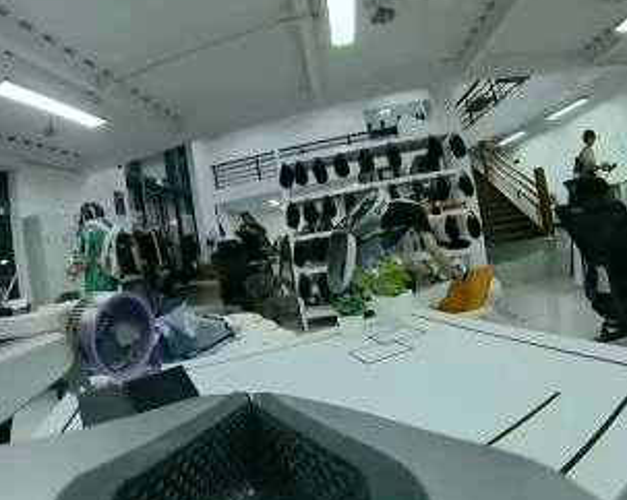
1. How much farther from the viewer is the point at (228, 205) than the point at (518, 370)? (Unit: meters) Return JSON.
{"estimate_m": 4.69}
2. Where along the depth axis is the point at (11, 197), counting from the camera? (Unit: meters) Return JSON.
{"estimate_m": 2.63}
3. The point at (518, 73) farther than the point at (19, 273) by? (Unit: meters) Return JSON.
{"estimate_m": 0.55}
